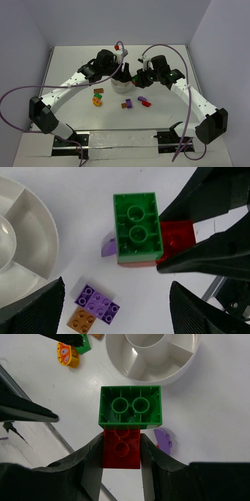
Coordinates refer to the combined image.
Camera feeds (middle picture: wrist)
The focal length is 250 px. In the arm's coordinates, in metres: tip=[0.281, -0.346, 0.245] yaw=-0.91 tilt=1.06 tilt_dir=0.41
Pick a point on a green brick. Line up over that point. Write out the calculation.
Green brick: at (137, 225)
Spot straight below the gripper: (58, 284)
Gap right in the image ≈ 0.024 m
Gap up in the image ≈ 0.044 m
Image right, in the arm's axes = (cos(yaw), sin(yaw)) = (cos(-0.91), sin(-0.91)) = (0.614, -0.790)
Image up, in the arm's axes = (-sin(yaw), cos(yaw)) = (0.790, 0.614)
Move = gap right · image right + gap up · image up = 0.024 · (0.614, -0.790) + 0.044 · (0.790, 0.614) = (0.049, 0.008) m
Target = tip + move = (0.281, -0.346) + (0.049, 0.008) = (0.330, -0.338) m
Length of the move = √(0.049² + 0.008²) = 0.050 m
Lined up already (within 0.02 m)? 0.050 ≥ 0.02, so no
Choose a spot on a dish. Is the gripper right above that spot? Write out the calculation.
Dish: at (36, 221)
Spot straight below the gripper: (58, 284)
Gap right in the image ≈ -0.036 m
Gap up in the image ≈ 0.082 m
Image right, in the arm's axes = (cos(yaw), sin(yaw)) = (cos(-0.91), sin(-0.91)) = (0.614, -0.790)
Image up, in the arm's axes = (-sin(yaw), cos(yaw)) = (0.790, 0.614)
Move = gap right · image right + gap up · image up = -0.036 · (0.614, -0.790) + 0.082 · (0.790, 0.614) = (0.043, 0.079) m
Target = tip + move = (0.281, -0.346) + (0.043, 0.079) = (0.324, -0.267) m
Length of the move = √(0.043² + 0.079²) = 0.090 m
Lined up (within 0.02 m)? 0.090 ≥ 0.02, so no
